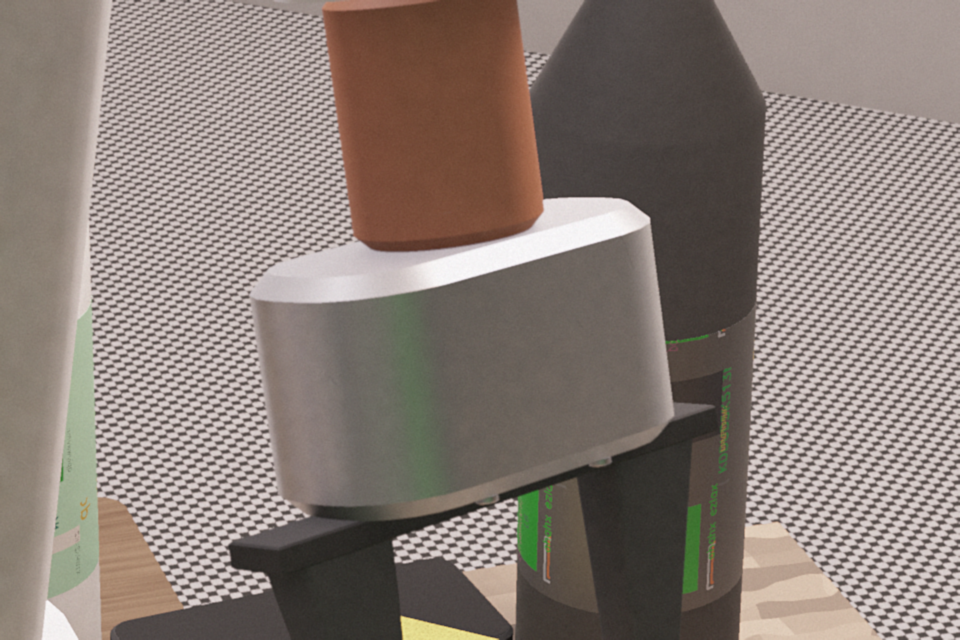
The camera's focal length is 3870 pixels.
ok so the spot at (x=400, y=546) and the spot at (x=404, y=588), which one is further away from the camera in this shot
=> The spot at (x=400, y=546)
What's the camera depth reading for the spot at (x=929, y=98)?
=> 3.84 m
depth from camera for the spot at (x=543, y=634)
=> 1.49 m
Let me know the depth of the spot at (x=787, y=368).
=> 3.33 m
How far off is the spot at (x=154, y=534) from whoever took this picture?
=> 3.04 m
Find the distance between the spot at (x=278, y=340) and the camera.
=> 0.81 m
